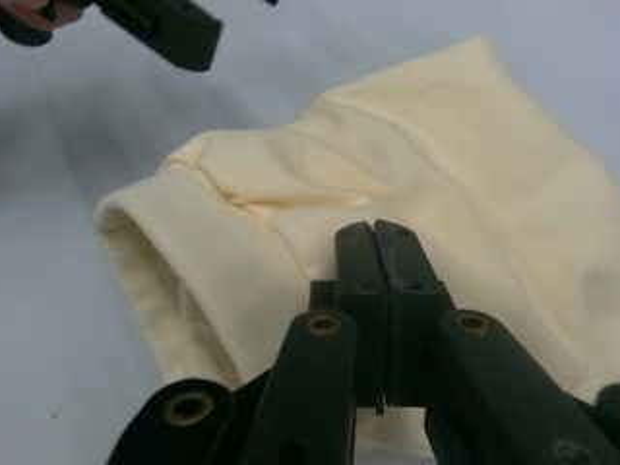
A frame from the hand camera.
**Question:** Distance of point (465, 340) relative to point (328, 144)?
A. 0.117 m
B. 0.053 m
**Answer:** A. 0.117 m

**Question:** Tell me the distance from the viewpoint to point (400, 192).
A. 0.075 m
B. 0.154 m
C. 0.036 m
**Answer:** B. 0.154 m

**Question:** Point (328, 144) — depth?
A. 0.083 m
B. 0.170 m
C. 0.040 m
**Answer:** B. 0.170 m

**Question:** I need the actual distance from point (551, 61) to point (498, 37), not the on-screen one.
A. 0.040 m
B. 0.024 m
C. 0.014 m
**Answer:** A. 0.040 m

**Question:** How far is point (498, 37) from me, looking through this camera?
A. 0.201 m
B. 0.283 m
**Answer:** B. 0.283 m

